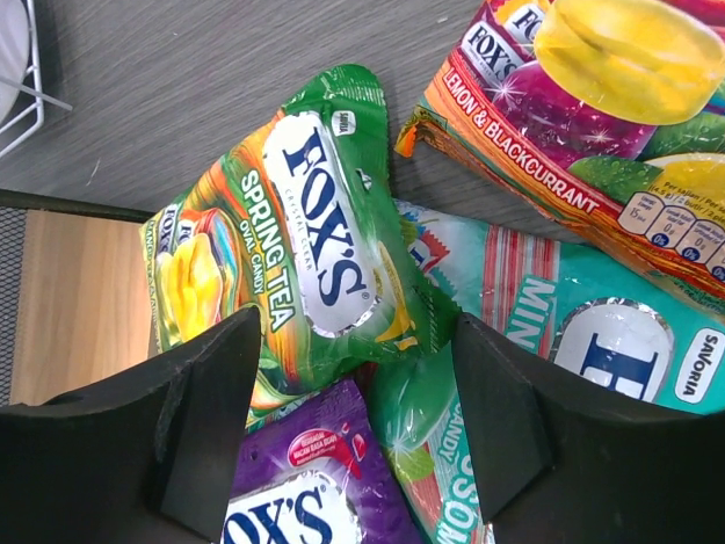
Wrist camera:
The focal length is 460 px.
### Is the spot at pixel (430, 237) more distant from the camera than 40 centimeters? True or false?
false

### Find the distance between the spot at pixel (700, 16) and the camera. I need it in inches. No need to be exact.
approximately 5 inches

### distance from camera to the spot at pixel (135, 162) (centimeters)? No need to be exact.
approximately 29 centimeters

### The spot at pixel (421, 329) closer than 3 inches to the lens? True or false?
false

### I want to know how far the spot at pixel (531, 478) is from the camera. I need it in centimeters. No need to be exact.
approximately 8 centimeters

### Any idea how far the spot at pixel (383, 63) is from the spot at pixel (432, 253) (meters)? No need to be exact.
approximately 0.10 meters

